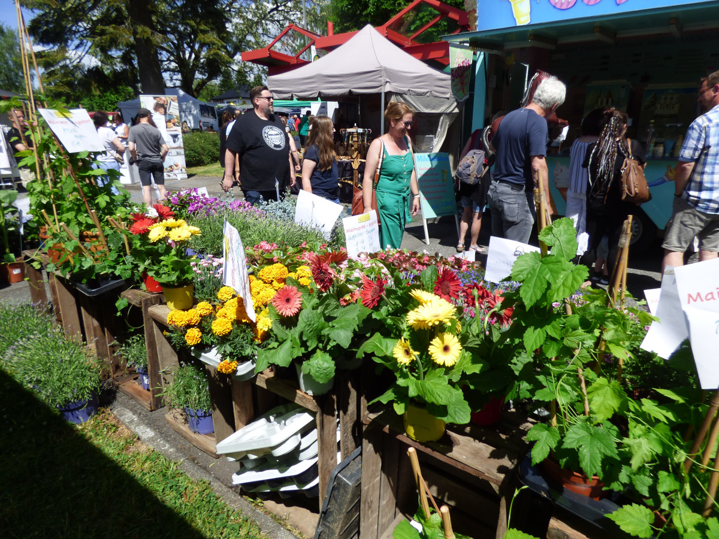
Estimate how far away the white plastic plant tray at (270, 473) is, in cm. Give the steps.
Endpoints: (231, 478), (317, 461)
Real size ≈ 38.1 cm
Size in pixels = sqrt((317 - 231)^2 + (478 - 461)^2) = 88 px
Focal length ≈ 450 px
Depth = focal length * real size / size in pixels = 450 * 38.1 / 88 = 194.8 cm
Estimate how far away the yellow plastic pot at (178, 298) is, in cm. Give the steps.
Endpoints: (162, 290), (193, 290)
Real size ≈ 15.4 cm
Size in pixels = 193 - 162 = 31 px
Depth = focal length * real size / size in pixels = 450 * 15.4 / 31 = 223.5 cm
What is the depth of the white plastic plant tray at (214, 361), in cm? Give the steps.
Endpoints: (191, 352), (255, 373)
Real size ≈ 29.2 cm
Size in pixels = sqrt((255 - 191)^2 + (373 - 352)^2) = 67 px
Depth = focal length * real size / size in pixels = 450 * 29.2 / 67 = 196.1 cm
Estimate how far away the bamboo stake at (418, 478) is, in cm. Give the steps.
Endpoints: (410, 447), (428, 517)
Real size ≈ 17.5 cm
Size in pixels = sqrt((428 - 410)^2 + (517 - 447)^2) = 72 px
Depth = focal length * real size / size in pixels = 450 * 17.5 / 72 = 109.4 cm
